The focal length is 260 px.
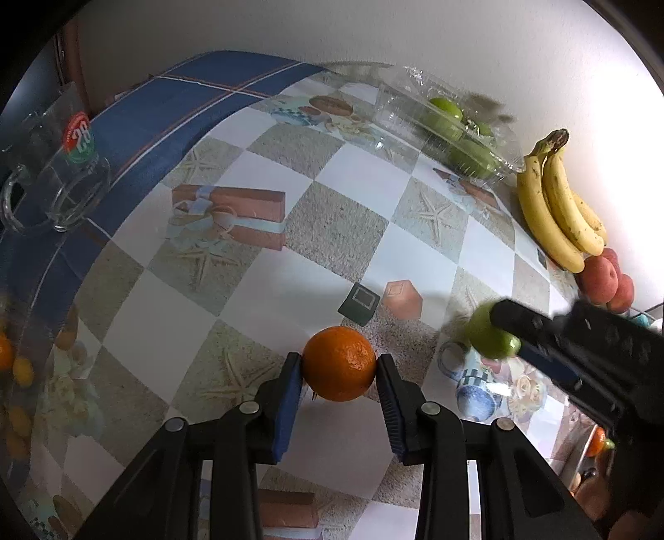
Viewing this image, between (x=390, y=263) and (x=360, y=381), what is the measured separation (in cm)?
9.7

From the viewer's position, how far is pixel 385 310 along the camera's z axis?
166 mm

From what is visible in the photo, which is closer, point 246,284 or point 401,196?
point 246,284

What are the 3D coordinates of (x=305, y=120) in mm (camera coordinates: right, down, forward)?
(-31, -174, 215)

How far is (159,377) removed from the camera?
11.9 centimetres

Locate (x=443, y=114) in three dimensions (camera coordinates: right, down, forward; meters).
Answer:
(0.112, -0.186, 0.201)

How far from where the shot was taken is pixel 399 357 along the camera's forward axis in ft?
0.516

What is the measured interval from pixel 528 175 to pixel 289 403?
0.327m

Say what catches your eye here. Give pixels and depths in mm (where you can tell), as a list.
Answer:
- orange [339, 364]: 106 mm
- glass mug [69, 182]
- checked tablecloth [332, 232]: 177 mm

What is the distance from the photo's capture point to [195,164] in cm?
17.2

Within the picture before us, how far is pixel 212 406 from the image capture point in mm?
123

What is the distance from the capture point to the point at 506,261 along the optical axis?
21.1 centimetres

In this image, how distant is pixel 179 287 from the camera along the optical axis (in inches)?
5.53

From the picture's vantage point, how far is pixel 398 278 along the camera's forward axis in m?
0.176

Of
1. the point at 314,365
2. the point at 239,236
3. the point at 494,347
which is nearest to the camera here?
the point at 314,365

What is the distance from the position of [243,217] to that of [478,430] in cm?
18.1

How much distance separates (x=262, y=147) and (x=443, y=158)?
7.86 inches

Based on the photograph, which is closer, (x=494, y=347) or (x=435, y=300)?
(x=494, y=347)
